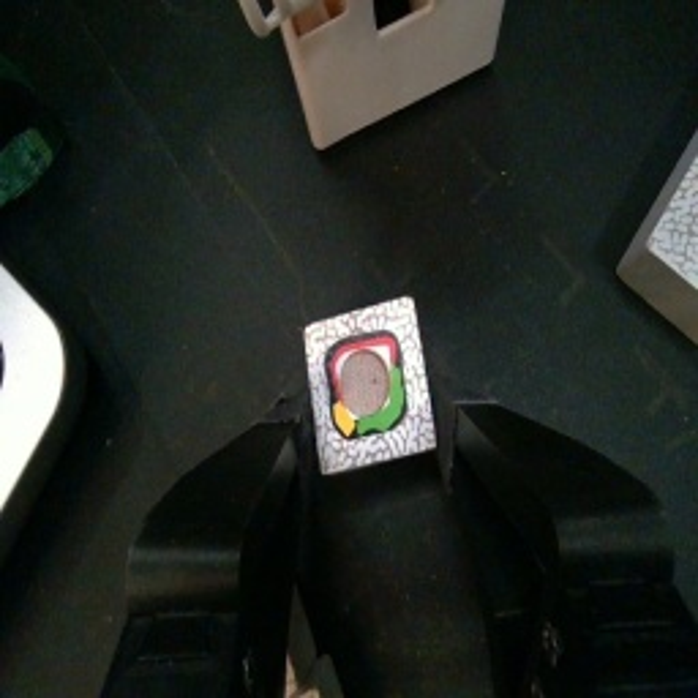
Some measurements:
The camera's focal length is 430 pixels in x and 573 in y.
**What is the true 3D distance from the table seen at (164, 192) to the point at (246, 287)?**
Measured point to point, the table seen at (164, 192) and the point at (246, 287) are 4.7 cm apart.

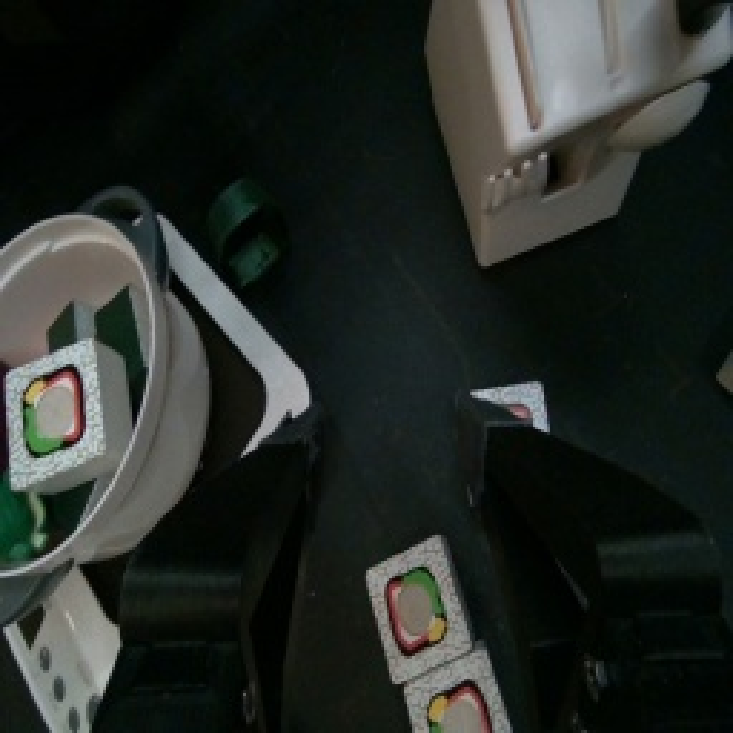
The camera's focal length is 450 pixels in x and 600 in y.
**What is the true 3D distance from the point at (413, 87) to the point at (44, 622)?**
Measured point to point, the point at (413, 87) and the point at (44, 622) are 29.1 cm apart.

